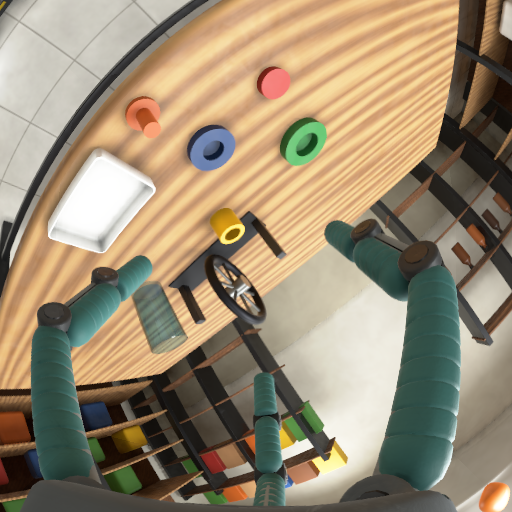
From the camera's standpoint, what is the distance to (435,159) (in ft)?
8.866

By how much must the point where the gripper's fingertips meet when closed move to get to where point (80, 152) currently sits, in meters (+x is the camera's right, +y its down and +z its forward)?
(-0.220, -0.163, 0.091)

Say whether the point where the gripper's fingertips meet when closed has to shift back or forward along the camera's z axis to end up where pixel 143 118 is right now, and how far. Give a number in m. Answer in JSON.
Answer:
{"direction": "forward", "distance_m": 0.074}

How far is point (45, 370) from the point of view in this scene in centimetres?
5.3

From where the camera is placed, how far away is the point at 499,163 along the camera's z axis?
1.609m

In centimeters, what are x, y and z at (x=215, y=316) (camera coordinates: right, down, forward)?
(-16.0, 23.9, 98.1)

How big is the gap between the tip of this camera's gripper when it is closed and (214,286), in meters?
0.345

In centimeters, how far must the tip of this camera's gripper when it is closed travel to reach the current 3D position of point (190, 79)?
28.5

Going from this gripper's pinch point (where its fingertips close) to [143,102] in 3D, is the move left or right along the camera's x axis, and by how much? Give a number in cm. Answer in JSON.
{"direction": "left", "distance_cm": 12.9}

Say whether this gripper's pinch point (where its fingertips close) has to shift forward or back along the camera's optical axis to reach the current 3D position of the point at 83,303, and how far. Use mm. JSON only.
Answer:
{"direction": "back", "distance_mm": 76}

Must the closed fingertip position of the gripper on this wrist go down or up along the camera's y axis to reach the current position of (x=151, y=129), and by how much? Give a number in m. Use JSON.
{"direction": "up", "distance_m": 0.167}

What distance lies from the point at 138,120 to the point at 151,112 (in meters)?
0.021

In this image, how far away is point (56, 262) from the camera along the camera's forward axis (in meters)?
0.352

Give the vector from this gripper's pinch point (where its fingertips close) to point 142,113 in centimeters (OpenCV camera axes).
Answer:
(-12.5, -19.5, 8.0)

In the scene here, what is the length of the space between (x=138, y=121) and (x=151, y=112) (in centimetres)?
2.2

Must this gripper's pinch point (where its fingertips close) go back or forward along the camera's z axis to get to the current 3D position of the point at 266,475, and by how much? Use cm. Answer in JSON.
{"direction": "back", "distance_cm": 6.0}

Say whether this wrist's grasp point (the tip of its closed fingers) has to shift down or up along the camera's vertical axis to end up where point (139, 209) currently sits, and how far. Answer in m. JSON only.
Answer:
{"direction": "up", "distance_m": 0.100}

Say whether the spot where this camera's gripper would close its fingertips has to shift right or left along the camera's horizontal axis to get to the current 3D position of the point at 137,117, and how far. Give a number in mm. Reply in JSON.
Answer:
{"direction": "left", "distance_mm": 134}

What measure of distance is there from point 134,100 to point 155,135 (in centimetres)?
6.4

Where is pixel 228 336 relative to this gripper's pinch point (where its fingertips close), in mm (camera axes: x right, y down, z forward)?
(-379, 1097, 3271)
